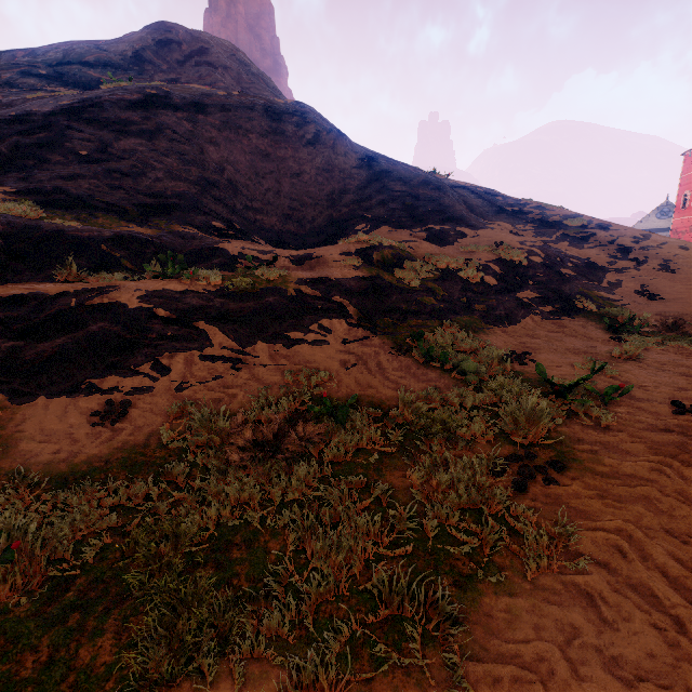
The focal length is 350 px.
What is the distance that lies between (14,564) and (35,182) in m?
11.3

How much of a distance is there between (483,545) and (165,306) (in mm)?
5852

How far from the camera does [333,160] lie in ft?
55.6

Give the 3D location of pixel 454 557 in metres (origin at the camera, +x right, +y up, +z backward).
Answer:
(0.78, -1.52, -2.50)

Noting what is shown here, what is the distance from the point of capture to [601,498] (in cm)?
301

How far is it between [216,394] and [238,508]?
228 cm

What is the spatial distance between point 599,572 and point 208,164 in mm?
15261

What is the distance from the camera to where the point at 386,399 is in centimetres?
513

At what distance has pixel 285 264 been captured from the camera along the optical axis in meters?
9.82

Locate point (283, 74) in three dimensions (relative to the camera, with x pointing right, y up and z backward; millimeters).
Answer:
(-13409, 58651, -74625)

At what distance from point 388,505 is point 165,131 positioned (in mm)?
15422

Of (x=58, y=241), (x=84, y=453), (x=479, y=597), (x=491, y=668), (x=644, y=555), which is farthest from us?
(x=58, y=241)

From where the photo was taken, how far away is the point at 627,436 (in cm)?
400

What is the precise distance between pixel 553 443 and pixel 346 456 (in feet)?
7.66

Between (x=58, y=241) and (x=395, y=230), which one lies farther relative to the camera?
(x=395, y=230)

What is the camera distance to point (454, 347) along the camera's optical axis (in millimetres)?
7172

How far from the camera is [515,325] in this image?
898 cm

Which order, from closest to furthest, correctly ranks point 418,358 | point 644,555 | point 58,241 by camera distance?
point 644,555 < point 418,358 < point 58,241

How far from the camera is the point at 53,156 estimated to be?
10633mm

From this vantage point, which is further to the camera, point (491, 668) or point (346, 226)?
point (346, 226)

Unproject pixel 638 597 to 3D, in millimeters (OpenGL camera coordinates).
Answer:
(1829, -1572, -2164)

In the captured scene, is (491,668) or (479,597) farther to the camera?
(479,597)

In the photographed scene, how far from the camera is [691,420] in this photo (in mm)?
4359
